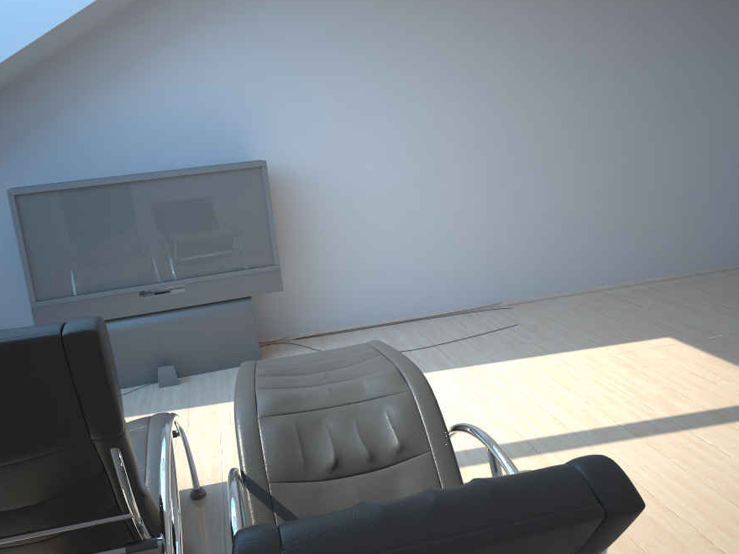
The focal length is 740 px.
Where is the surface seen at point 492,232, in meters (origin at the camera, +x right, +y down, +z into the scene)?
(1.02, -0.37, 6.18)

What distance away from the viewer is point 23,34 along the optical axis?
4597 millimetres

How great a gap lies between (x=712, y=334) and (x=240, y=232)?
3.34 meters

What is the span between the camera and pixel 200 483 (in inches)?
144

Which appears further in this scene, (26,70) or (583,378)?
(26,70)

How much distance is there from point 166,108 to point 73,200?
1001mm

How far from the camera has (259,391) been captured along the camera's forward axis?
274cm

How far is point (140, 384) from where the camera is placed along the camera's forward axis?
525 cm

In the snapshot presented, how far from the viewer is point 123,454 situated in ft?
6.48

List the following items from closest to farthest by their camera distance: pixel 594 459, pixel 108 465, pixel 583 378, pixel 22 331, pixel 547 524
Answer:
pixel 547 524
pixel 594 459
pixel 22 331
pixel 108 465
pixel 583 378

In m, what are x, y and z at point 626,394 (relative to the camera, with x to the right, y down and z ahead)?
(1.45, 0.66, 4.15)

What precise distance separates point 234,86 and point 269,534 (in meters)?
4.73

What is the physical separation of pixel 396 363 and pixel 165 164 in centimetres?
333

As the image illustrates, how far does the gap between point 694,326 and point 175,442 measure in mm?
3589

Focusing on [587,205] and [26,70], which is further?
[587,205]

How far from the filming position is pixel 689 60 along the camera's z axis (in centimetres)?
628

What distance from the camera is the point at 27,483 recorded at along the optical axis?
1917mm

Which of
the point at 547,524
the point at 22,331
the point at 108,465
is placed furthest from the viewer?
the point at 108,465

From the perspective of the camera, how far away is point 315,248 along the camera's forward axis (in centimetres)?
589

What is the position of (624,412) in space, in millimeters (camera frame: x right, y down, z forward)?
(1352, 719, 3914)

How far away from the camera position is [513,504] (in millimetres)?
1326

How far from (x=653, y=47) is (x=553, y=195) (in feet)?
4.87

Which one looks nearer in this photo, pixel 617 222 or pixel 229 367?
pixel 229 367
